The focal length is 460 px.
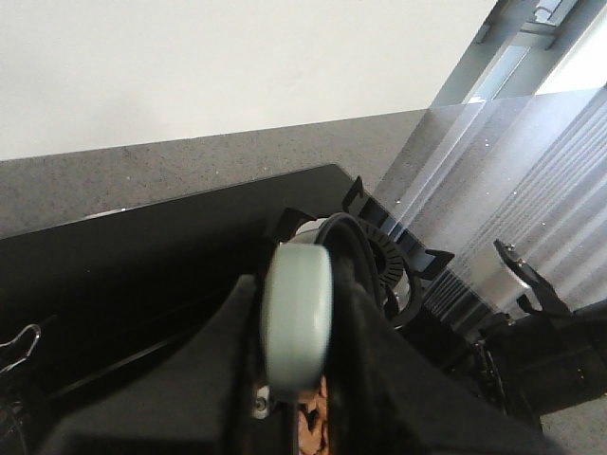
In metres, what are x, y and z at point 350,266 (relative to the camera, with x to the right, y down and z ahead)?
(0.023, 0.030, 0.229)

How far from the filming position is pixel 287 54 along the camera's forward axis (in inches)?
25.43

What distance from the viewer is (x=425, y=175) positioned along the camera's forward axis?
2.776 feet

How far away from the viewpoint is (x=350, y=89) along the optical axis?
826mm

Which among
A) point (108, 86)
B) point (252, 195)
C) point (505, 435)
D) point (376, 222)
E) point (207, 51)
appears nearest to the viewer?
point (505, 435)

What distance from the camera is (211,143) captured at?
0.65m

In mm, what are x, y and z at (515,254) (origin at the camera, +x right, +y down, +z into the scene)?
(140, 32, 311)

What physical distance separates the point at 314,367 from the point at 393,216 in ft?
2.02

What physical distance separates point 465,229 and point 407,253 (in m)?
0.18

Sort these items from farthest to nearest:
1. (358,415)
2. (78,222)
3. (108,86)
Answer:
(108,86)
(78,222)
(358,415)

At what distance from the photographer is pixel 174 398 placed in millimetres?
65

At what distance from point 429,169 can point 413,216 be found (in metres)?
0.18

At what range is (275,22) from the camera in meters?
0.59

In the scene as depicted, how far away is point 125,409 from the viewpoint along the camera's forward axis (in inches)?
2.39

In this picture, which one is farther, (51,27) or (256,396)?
(51,27)

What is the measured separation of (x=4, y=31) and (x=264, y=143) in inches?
14.66

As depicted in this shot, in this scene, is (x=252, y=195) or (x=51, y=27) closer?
(x=51, y=27)

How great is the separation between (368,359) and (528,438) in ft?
0.09

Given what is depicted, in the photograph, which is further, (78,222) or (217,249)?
(217,249)

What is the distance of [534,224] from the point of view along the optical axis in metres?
0.88

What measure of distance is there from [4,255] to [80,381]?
5.33 inches

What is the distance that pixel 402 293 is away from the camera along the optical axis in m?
0.53

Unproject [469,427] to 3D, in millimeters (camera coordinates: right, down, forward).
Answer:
(21, 29, 60)
